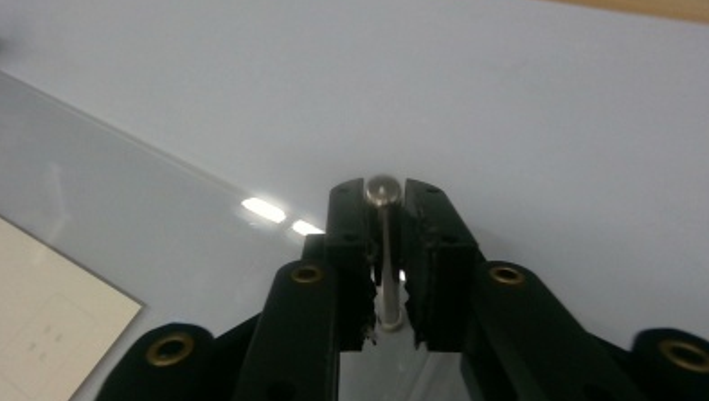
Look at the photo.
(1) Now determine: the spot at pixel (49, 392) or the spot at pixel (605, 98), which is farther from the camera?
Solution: The spot at pixel (605, 98)
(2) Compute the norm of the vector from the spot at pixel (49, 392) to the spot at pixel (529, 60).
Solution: Approximately 8.9 inches
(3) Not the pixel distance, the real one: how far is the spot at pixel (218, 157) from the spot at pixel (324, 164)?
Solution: Approximately 1.9 inches
